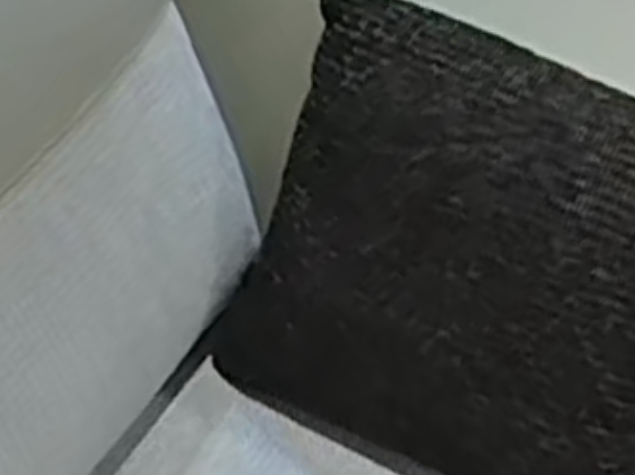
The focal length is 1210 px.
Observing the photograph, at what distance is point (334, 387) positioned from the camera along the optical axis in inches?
42.08

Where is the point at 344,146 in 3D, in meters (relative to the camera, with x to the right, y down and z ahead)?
(0.023, -0.076, 1.012)

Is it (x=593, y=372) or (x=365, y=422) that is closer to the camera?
(x=593, y=372)

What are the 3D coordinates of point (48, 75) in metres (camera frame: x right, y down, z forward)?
(-0.199, -0.121, 0.909)

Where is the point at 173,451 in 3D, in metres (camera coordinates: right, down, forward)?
(-0.130, 0.195, 1.117)

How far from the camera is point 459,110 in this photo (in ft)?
3.132

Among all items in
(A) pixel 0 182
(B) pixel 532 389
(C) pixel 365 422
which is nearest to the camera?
(A) pixel 0 182

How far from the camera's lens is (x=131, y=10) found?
99.5 centimetres

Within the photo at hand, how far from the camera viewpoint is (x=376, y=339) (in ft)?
3.271

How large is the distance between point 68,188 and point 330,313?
0.238m

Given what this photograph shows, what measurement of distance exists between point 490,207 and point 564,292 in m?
0.088

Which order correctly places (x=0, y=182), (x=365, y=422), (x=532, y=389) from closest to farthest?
(x=0, y=182)
(x=532, y=389)
(x=365, y=422)

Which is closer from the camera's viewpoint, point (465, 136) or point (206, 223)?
point (465, 136)

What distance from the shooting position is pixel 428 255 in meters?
0.967

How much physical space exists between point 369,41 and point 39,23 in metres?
0.260

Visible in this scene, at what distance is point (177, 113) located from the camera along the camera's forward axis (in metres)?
1.045

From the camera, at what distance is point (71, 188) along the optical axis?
927 mm

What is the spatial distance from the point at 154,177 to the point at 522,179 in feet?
1.003

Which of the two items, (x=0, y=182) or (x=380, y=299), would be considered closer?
(x=0, y=182)

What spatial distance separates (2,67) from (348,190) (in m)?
0.298

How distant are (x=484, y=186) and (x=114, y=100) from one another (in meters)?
0.303

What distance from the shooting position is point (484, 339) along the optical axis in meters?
0.956

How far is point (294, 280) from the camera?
1.030m
